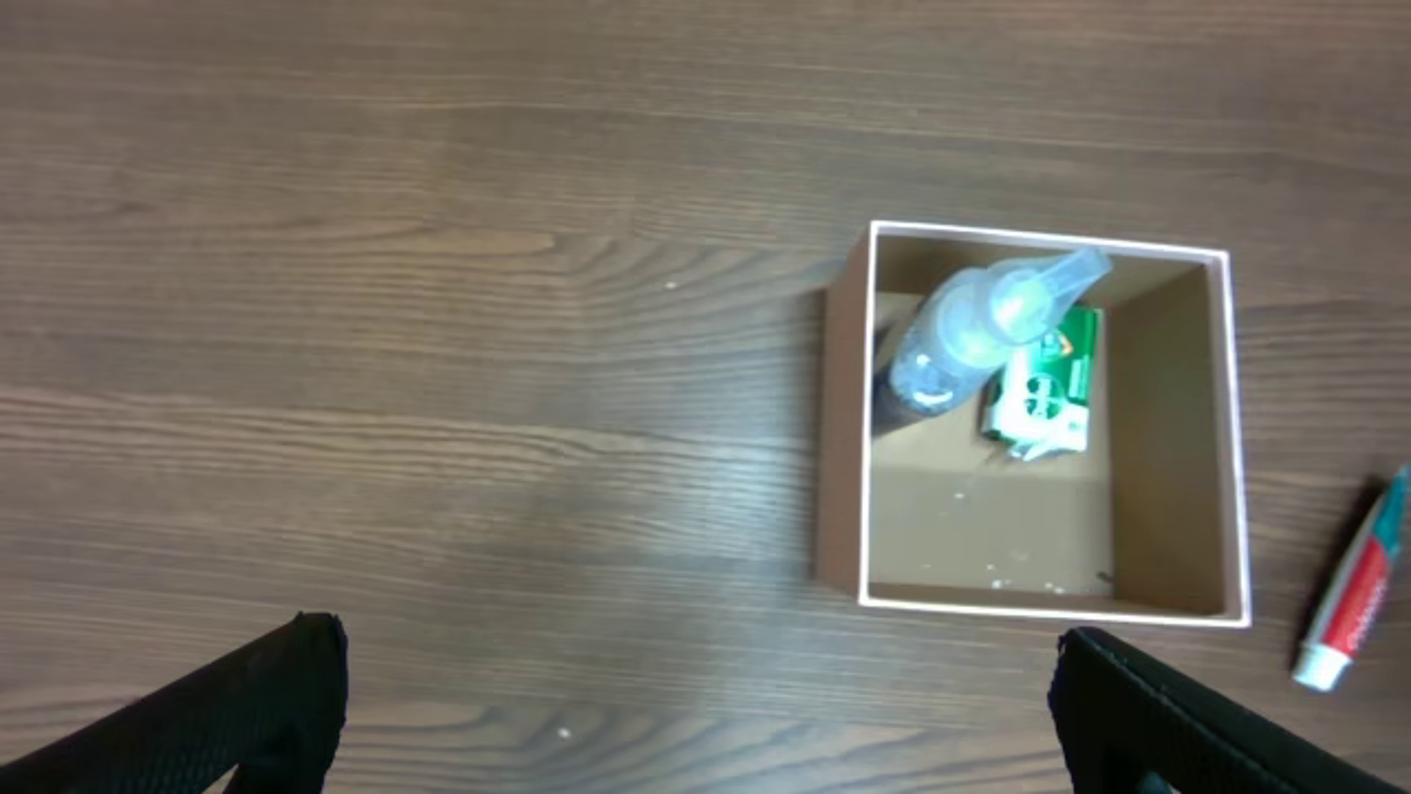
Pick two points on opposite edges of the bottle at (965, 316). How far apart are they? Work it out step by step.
Actual size ≈ 4.3 cm
Edges: (941, 288), (1004, 362)
Apparent size = √((1004 - 941)² + (362 - 288)²) = 97 px
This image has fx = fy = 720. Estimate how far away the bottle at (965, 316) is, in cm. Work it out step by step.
Depth = focal length · actual size / apparent size = 720 · 4.3 / 97 = 31.9 cm
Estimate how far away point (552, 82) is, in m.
0.472
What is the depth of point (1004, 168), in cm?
47.9
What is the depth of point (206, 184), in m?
0.449
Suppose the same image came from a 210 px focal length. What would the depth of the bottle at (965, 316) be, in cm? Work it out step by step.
Depth = focal length · actual size / apparent size = 210 · 4.3 / 97 = 9.3 cm
